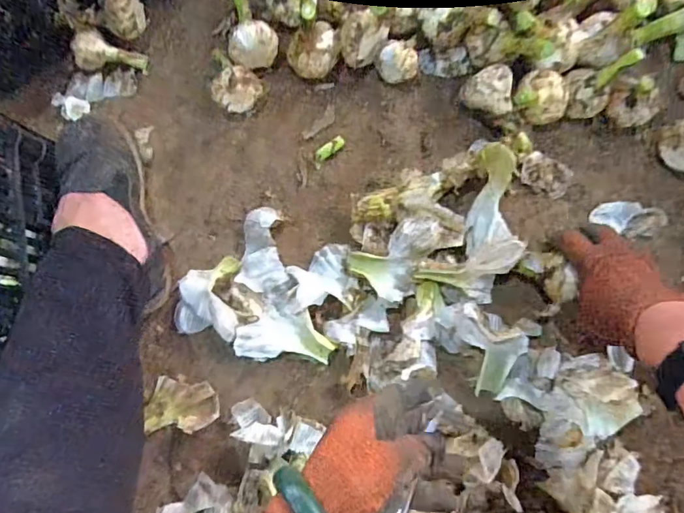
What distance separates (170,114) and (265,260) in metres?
0.210

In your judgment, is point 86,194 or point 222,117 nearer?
point 86,194

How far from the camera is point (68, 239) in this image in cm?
43.9

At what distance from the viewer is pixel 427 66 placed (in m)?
0.531

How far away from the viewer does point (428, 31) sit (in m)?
0.501

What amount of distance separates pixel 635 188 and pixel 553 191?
0.273 ft

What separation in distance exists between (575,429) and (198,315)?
40.7cm

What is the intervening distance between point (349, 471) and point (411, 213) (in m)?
0.287

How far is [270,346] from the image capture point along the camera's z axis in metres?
0.523

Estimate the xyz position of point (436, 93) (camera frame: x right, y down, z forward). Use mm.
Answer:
(104, -179, 529)

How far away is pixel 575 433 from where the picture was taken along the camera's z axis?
46.1 centimetres

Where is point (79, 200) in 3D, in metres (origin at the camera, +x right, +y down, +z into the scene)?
(-0.254, -0.054, 0.466)

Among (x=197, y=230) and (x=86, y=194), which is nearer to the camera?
(x=86, y=194)

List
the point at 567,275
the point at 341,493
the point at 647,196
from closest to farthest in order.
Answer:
the point at 341,493 < the point at 567,275 < the point at 647,196

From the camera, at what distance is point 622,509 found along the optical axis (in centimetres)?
43.6

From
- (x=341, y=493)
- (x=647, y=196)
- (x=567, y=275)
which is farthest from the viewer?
(x=647, y=196)

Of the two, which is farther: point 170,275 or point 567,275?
point 170,275

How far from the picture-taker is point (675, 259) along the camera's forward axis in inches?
19.63

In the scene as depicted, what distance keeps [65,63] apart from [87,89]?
0.039 m

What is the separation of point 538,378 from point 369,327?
179mm

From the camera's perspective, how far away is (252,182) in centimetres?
54.5

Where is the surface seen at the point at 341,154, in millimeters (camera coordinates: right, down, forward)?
(0, -113, 532)

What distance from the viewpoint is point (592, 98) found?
486 mm
